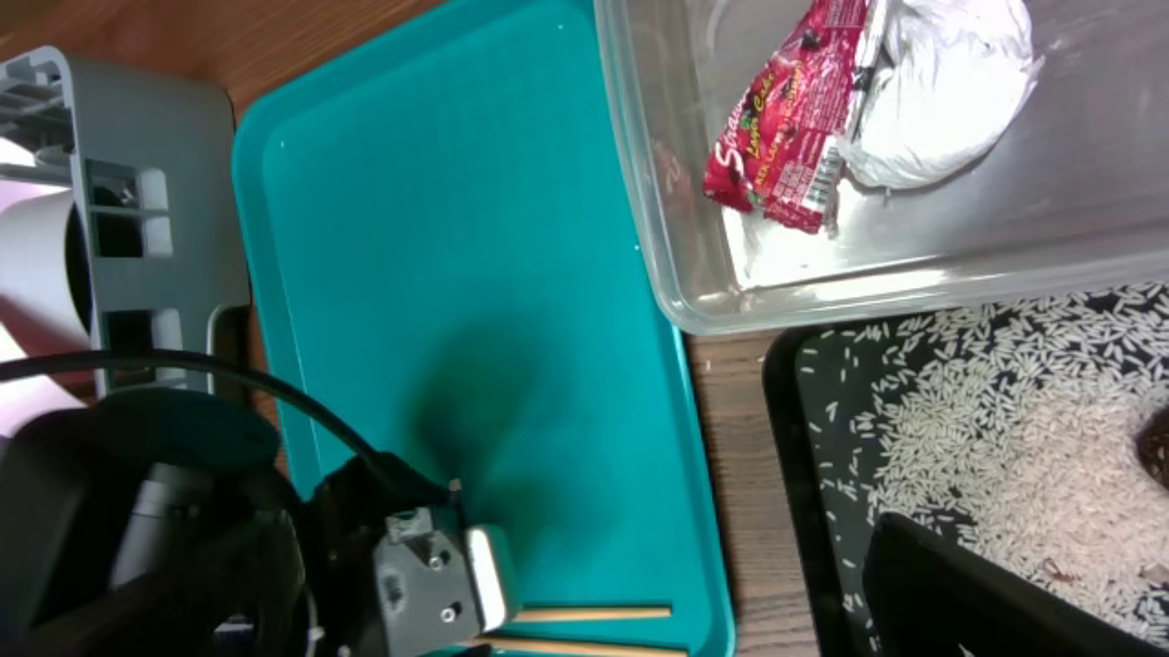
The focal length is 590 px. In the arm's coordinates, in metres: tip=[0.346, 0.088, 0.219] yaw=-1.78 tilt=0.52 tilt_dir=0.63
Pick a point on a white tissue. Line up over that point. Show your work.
White tissue: at (947, 99)
Going straight down, the gripper lands at: (753, 359)
Offset right in the picture ~ 0.074 m
Offset up in the picture ~ 0.110 m
Picture right, in the arm's axes = (cos(yaw), sin(yaw)) = (cos(-1.78), sin(-1.78)) = (-0.208, -0.978)
Picture up, in the arm's axes = (-sin(yaw), cos(yaw)) = (0.978, -0.208)
Move = offset right * picture right + offset up * picture up = 0.074 * (-0.208, -0.978) + 0.110 * (0.978, -0.208) = (0.092, -0.095) m
Target = tip + move = (0.346, 0.088) + (0.092, -0.095) = (0.438, -0.007) m
Distance to move = sqrt(0.092**2 + (-0.095)**2) = 0.132 m
Lined up to begin with (within 0.02 m)? 0.132 >= 0.02, so no
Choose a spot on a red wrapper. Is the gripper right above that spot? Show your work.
Red wrapper: at (773, 166)
Going straight down, the gripper lands at: (753, 359)
Offset right in the picture ~ 0.009 m
Offset up in the picture ~ 0.092 m
Picture right, in the arm's axes = (cos(yaw), sin(yaw)) = (cos(-1.78), sin(-1.78)) = (-0.208, -0.978)
Picture up, in the arm's axes = (-sin(yaw), cos(yaw)) = (0.978, -0.208)
Move = offset right * picture right + offset up * picture up = 0.009 * (-0.208, -0.978) + 0.092 * (0.978, -0.208) = (0.088, -0.028) m
Target = tip + move = (0.346, 0.088) + (0.088, -0.028) = (0.434, 0.060) m
Distance to move = sqrt(0.088**2 + (-0.028)**2) = 0.092 m
Lined up (within 0.02 m)? 0.092 >= 0.02, so no
